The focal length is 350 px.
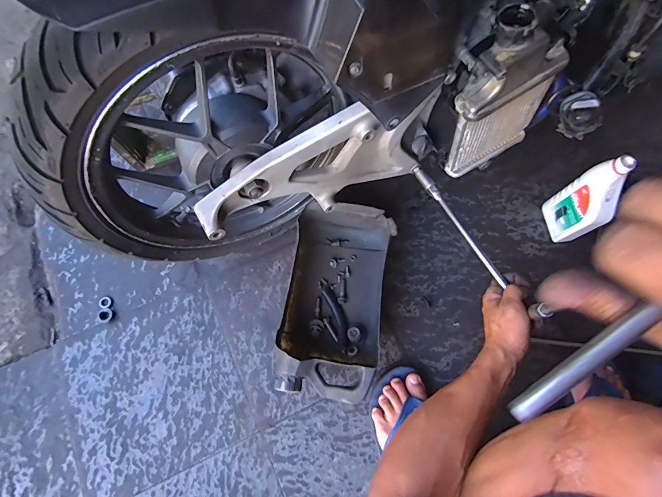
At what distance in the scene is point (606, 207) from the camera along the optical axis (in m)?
0.598

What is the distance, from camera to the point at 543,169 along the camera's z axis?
756 millimetres

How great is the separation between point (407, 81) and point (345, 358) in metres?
0.461

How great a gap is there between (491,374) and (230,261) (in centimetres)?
50.8

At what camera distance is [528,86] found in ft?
1.399

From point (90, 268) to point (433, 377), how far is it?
69.9cm

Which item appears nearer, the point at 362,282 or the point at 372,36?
the point at 372,36

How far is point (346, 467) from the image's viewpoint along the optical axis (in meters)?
0.591

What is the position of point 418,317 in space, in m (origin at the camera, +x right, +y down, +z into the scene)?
(0.169, 0.134, 0.674)

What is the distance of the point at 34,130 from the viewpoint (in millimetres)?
324

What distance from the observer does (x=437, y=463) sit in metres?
0.363

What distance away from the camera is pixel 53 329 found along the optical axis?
0.665m

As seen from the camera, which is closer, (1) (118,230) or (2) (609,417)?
(2) (609,417)

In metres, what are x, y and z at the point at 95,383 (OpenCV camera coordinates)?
(-0.428, 0.244, 0.630)

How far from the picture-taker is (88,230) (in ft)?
1.452

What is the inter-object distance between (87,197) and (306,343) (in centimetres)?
41.7

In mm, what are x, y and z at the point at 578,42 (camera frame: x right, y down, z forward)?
(403, -334, 565)

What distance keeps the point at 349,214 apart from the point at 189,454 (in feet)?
1.653

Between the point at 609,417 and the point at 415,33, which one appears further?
the point at 415,33

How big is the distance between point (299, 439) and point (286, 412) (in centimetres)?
5.0

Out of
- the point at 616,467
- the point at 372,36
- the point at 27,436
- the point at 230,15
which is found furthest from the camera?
the point at 27,436

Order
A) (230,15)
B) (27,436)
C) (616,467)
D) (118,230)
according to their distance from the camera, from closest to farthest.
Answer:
(616,467)
(230,15)
(118,230)
(27,436)

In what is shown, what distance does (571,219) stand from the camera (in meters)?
0.657
